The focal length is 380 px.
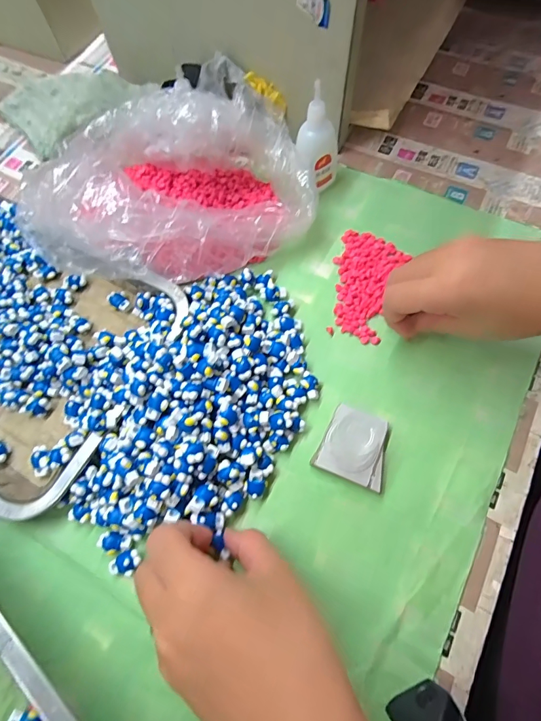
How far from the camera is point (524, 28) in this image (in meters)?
0.439

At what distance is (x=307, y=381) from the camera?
11.37 inches

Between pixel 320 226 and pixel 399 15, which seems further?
pixel 399 15

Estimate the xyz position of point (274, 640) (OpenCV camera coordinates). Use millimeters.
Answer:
(2, 124, 167)

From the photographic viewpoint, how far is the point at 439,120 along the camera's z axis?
403 mm

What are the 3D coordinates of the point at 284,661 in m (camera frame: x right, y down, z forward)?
(0.006, 0.129, 0.161)

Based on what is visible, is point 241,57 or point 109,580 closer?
point 109,580

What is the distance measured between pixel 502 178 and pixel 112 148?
38.4 cm

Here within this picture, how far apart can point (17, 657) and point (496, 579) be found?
0.939ft

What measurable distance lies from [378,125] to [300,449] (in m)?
0.335

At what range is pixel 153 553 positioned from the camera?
204 millimetres

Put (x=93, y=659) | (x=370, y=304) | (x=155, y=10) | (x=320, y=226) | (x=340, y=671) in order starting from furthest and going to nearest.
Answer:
(x=155, y=10), (x=320, y=226), (x=370, y=304), (x=93, y=659), (x=340, y=671)

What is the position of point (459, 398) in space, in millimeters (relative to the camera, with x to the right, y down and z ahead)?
(144, 29, 287)

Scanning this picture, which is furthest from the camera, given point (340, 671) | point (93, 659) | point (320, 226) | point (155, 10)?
point (155, 10)

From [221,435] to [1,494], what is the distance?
16.0cm

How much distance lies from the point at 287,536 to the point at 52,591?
162mm

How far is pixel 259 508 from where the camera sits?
0.266 meters

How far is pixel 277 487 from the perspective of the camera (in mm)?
271

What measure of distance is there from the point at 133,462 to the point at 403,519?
7.29 inches

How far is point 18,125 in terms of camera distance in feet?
1.437

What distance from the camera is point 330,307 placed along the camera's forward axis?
326 mm

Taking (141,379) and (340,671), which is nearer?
(340,671)

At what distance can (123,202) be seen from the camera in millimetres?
275
